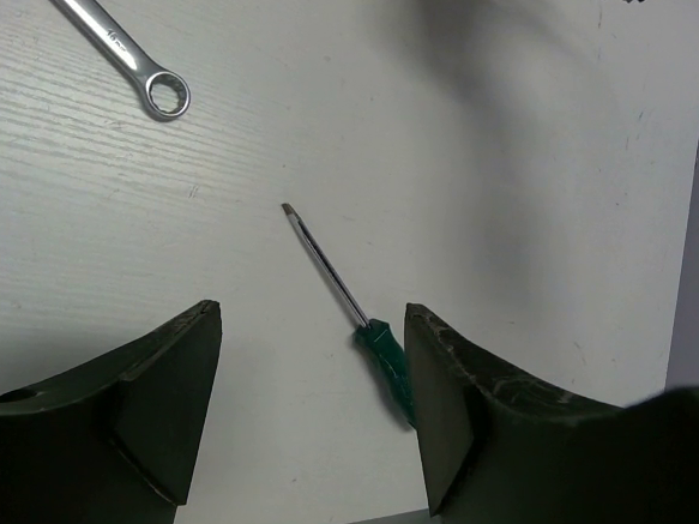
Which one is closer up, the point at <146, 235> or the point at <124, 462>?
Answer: point at <124, 462>
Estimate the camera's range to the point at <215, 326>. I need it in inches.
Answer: 5.6
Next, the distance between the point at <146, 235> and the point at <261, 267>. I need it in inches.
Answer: 2.7
